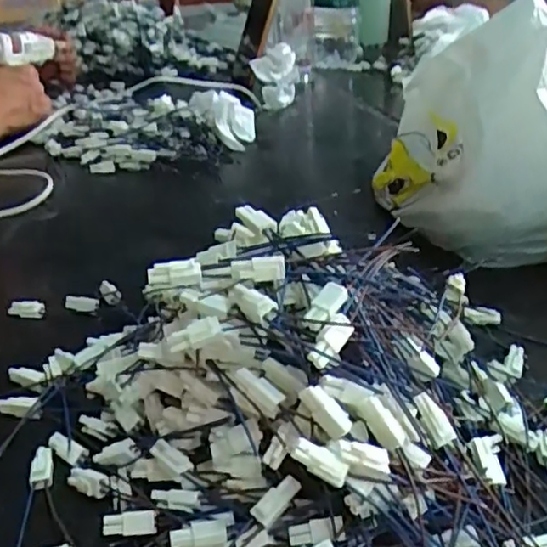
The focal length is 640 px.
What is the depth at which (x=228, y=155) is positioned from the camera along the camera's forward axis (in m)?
0.788

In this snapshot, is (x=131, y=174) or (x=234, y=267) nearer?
(x=234, y=267)

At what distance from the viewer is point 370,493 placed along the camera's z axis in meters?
0.269

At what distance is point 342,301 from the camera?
28.8 cm

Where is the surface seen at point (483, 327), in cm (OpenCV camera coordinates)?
(14.9, 3.8, 44.6)

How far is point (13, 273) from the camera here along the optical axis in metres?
0.660

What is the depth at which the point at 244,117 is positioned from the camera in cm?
85.6

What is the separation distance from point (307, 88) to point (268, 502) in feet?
2.854

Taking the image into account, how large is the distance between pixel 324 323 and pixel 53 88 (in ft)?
3.083

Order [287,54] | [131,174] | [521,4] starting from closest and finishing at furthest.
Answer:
1. [521,4]
2. [131,174]
3. [287,54]

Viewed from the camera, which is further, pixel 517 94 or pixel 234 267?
pixel 517 94

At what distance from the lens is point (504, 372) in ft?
1.273

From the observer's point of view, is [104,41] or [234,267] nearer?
[234,267]

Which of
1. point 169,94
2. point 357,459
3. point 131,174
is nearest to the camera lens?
point 357,459

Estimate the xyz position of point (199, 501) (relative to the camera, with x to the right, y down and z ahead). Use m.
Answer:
(-0.036, 0.111, 0.311)

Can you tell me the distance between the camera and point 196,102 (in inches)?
32.68

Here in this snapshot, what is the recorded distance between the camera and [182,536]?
0.290 metres

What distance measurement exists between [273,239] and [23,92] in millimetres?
639

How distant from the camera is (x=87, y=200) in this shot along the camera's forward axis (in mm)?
732

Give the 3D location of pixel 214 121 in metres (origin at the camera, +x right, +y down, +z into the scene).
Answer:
(-0.075, -0.195, 0.813)

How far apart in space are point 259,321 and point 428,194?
0.325m

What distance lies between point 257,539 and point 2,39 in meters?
0.811

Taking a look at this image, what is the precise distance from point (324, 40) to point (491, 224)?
0.760 metres
